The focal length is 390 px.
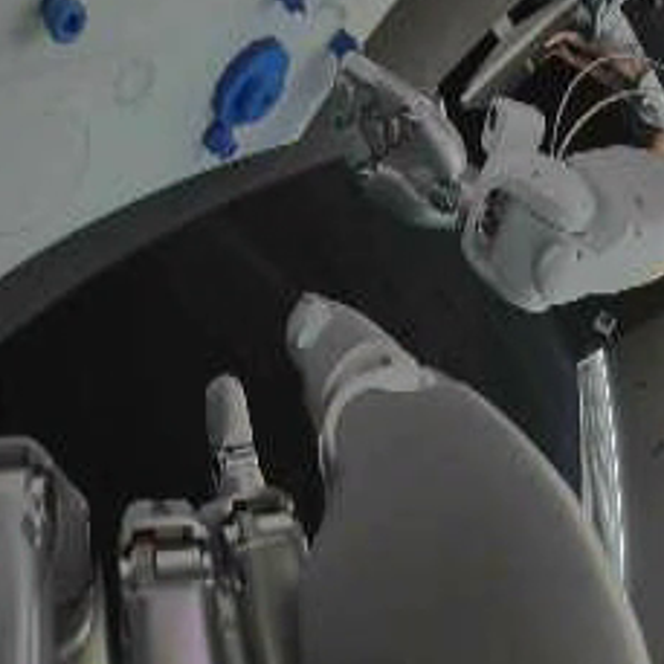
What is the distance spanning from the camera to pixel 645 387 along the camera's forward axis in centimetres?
187.1

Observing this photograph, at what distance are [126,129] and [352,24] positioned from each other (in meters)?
0.209

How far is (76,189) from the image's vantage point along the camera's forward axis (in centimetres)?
20.4

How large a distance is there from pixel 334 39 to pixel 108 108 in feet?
0.661

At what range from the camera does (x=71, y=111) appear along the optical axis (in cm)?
16.1

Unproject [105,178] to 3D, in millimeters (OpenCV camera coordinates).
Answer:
(-138, -84, 221)

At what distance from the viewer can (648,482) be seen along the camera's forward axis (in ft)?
4.826

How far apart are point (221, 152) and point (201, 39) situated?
9.1cm

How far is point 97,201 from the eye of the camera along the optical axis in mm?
229

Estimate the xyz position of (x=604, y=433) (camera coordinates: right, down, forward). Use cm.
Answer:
(155.4, 37.6, 187.2)

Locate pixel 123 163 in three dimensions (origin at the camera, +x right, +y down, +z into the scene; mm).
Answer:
(-129, -91, 226)

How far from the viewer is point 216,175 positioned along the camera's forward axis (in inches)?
16.29

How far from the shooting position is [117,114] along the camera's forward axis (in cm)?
19.2

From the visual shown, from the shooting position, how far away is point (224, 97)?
25.1cm

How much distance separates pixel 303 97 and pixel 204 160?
11.5cm

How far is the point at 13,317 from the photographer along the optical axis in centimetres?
23.5

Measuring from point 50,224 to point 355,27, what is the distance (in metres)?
0.272
